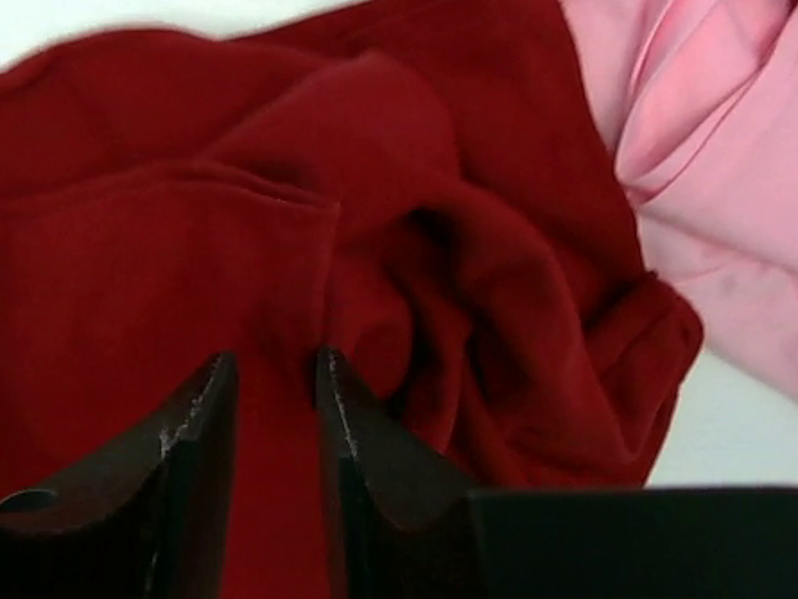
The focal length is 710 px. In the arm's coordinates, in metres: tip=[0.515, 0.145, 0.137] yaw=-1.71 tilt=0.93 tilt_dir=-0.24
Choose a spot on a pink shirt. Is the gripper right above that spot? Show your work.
Pink shirt: at (746, 106)
Spot straight below the gripper: (265, 355)
Offset right in the picture ≈ 0.166 m
Offset up in the picture ≈ 0.077 m
Picture right, in the arm's axes = (cos(yaw), sin(yaw)) = (cos(-1.71), sin(-1.71)) = (-0.139, -0.990)
Picture up, in the arm's axes = (-sin(yaw), cos(yaw)) = (0.990, -0.139)
Move = offset right × picture right + offset up × picture up = 0.166 × (-0.139, -0.990) + 0.077 × (0.990, -0.139) = (0.053, -0.175) m
Target = tip + move = (0.515, 0.145) + (0.053, -0.175) = (0.568, -0.030) m
Distance to move = √(0.053² + (-0.175)²) = 0.183 m
Lined up (within 0.02 m)? 0.183 ≥ 0.02, so no
